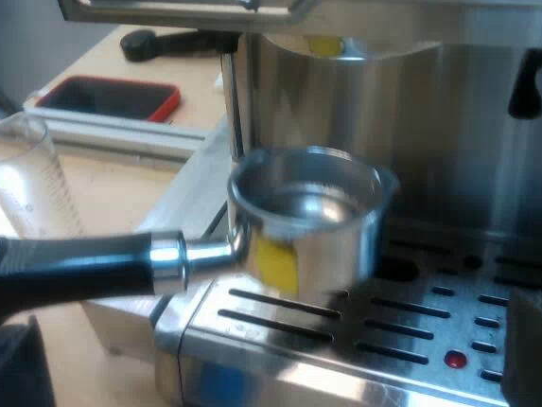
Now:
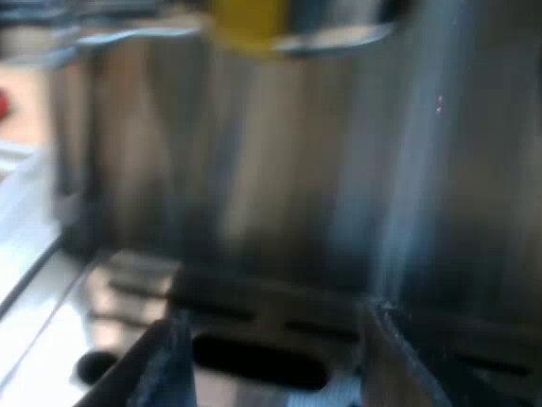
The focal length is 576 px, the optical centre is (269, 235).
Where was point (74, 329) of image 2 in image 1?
hidden
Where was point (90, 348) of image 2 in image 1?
hidden
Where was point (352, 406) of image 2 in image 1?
[433, 288]
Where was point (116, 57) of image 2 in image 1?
[270, 71]
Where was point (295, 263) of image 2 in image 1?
[395, 199]
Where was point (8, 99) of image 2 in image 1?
[178, 93]
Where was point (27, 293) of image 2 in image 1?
[219, 228]
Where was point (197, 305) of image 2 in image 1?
hidden
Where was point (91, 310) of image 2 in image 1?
hidden
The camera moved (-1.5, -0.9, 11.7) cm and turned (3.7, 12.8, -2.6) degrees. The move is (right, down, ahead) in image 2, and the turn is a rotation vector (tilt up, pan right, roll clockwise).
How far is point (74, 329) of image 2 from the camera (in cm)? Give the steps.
Same point in image 1: hidden, so can't triangulate
Depth ≈ 22.9 cm
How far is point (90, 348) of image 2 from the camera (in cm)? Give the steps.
Same point in image 1: hidden, so can't triangulate
Depth ≈ 22.3 cm
